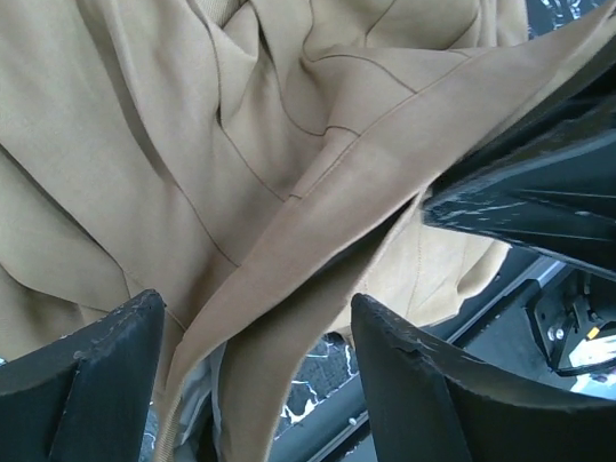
1. Does reaching the tan cloth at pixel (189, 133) mean moving the hand left or right?
left
2. In the approach direction, what's the distance between the fingertips and the tan cloth, in millimetres?
89 mm
